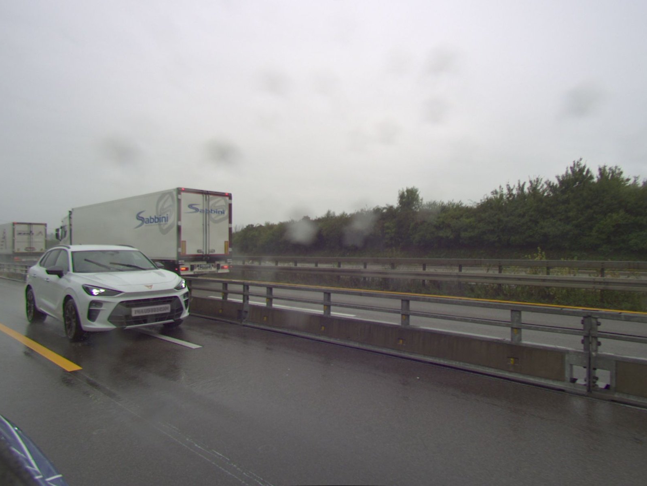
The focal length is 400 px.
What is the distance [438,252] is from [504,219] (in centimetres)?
743

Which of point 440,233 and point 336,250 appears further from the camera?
point 336,250

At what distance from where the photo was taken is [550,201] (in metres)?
33.9

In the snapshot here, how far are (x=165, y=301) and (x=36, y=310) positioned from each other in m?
2.57

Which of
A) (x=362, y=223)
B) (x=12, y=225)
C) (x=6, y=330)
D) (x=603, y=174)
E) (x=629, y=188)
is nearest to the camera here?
(x=6, y=330)

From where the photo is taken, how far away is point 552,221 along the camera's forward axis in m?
32.4

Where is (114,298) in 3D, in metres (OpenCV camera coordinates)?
(-3.62, 0.93, 7.18)

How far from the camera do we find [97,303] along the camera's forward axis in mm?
7025

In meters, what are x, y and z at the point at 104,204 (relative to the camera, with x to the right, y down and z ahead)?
(-11.90, -2.03, 22.47)

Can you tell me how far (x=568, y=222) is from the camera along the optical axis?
32.5 metres

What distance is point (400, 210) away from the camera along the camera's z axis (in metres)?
45.7

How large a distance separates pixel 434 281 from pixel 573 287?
4.09m

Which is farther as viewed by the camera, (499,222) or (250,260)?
(499,222)

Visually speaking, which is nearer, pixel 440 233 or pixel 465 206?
pixel 440 233

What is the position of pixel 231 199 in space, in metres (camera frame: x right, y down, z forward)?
(-3.83, -1.79, 17.09)

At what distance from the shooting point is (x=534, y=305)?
10.4m

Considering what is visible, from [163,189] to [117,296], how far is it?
10.0 m

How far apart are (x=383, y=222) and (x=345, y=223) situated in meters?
6.51

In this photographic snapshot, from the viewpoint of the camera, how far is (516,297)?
1176 centimetres

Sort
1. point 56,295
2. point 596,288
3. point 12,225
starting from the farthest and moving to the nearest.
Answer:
point 12,225 → point 596,288 → point 56,295

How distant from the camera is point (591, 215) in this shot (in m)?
30.8

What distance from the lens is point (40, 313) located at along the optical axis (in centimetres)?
797

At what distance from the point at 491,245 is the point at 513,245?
241 centimetres
